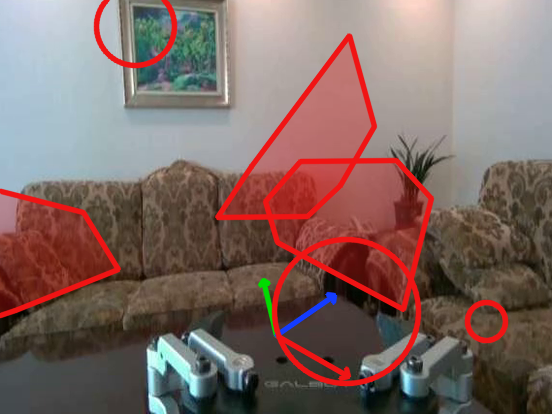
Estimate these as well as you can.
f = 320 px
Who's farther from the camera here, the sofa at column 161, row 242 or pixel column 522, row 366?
the sofa at column 161, row 242
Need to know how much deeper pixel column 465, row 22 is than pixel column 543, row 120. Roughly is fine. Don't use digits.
sixty-five centimetres
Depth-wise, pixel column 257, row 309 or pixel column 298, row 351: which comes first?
pixel column 298, row 351
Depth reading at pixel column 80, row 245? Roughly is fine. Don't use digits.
two hundred eight centimetres
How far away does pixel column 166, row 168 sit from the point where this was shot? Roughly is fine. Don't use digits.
two hundred forty-one centimetres
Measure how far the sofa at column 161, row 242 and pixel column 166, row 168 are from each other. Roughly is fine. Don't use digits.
forty-five centimetres
